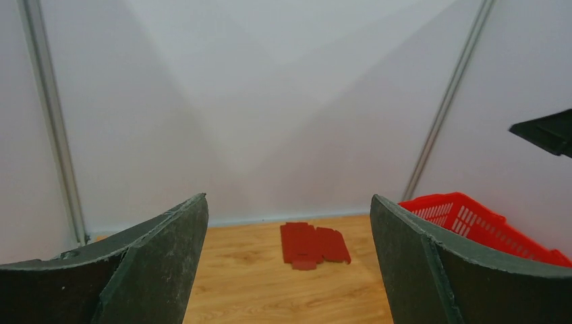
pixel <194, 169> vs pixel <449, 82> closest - Pixel <194, 169>
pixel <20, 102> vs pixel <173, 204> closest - Pixel <20, 102>
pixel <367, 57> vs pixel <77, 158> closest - Pixel <77, 158>
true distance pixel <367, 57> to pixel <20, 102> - 870 millimetres
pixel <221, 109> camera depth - 835 millimetres
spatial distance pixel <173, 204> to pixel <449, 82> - 1047 millimetres
